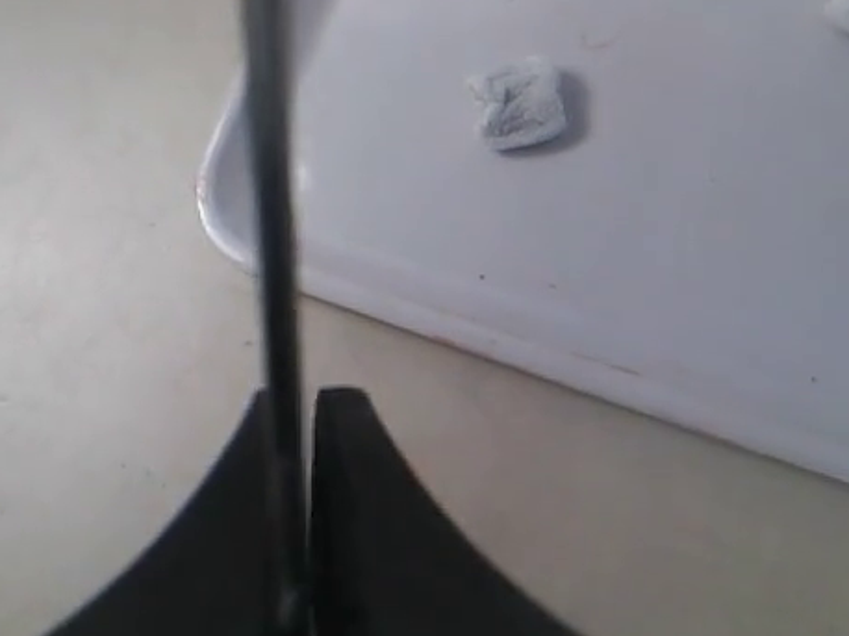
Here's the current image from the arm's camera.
left or right to line up w/ the white tray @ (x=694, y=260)? Tell me briefly.
Answer: That's right.
Along the gripper's pointing direction, would the white tray lie beyond a 6 cm advance? Answer yes or no.
Answer: yes
